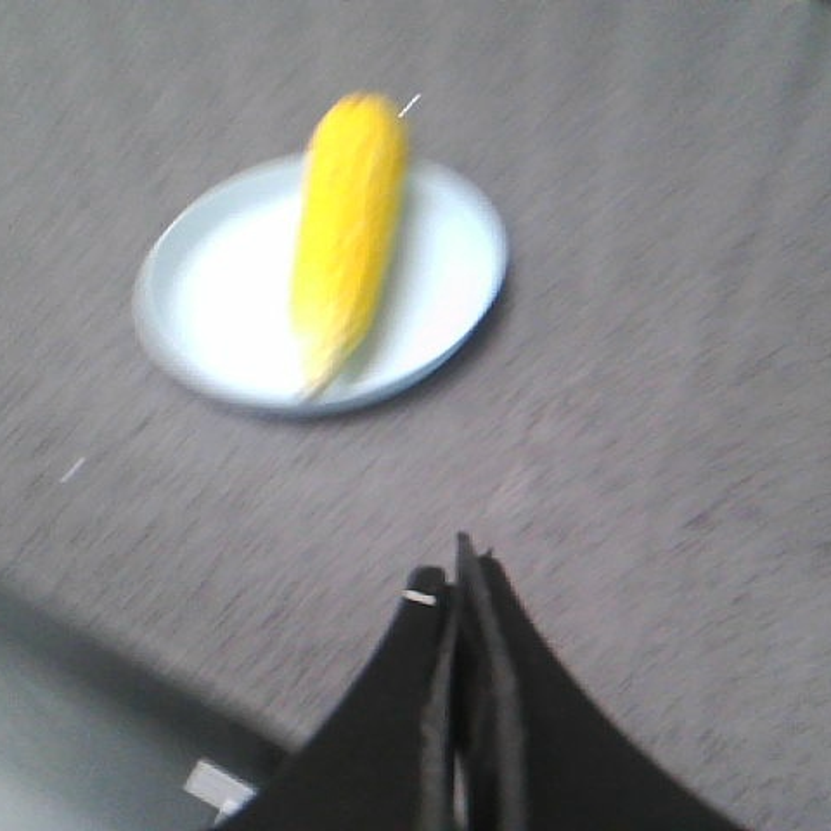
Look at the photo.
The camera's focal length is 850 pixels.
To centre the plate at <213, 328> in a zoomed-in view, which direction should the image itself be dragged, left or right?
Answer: right
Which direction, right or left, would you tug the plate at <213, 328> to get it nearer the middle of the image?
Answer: right
